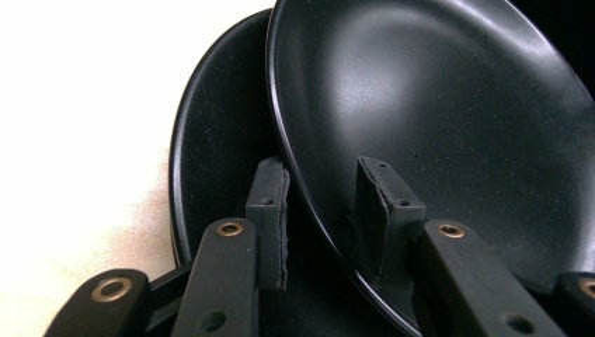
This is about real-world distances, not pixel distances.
**I want to know how far the spot at (204, 162) is from the spot at (521, 117).**
187 millimetres

**the depth at the spot at (498, 135)?**
171 millimetres

**Estimate depth: the spot at (218, 131).**
92 millimetres

